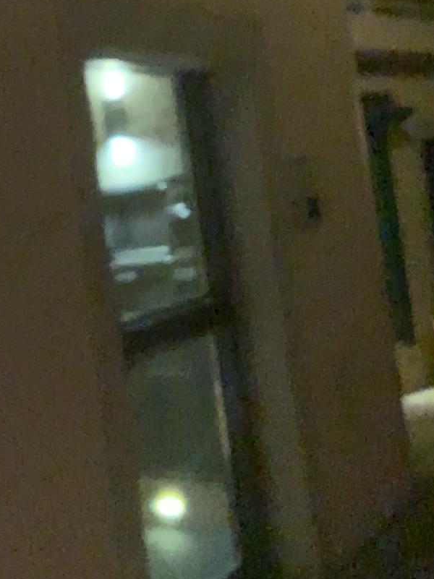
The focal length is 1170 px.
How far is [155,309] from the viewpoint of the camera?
477 cm

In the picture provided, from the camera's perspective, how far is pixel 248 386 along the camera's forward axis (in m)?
4.88

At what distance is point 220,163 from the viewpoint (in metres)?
4.76

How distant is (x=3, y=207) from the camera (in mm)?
3048

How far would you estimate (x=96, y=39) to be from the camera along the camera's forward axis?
3.60 m

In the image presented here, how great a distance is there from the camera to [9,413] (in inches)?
119

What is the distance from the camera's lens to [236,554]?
16.0 ft
